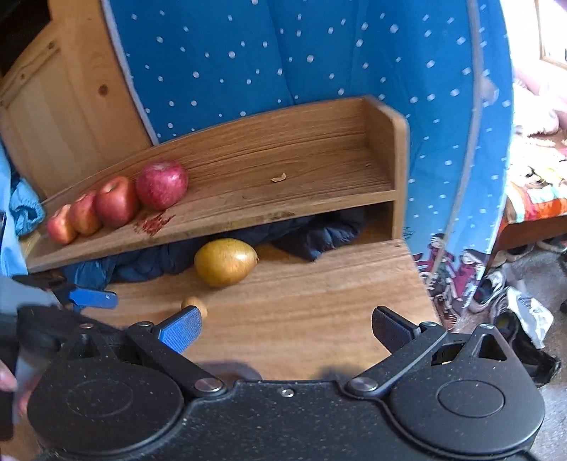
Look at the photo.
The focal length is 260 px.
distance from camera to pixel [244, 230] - 12 inches
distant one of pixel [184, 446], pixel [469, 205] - pixel [469, 205]
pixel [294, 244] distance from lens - 12 inches
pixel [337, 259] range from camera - 11 inches
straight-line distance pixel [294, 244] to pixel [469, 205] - 10 inches
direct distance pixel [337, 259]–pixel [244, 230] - 4 inches
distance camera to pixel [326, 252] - 12 inches
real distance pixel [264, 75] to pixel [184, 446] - 13 inches
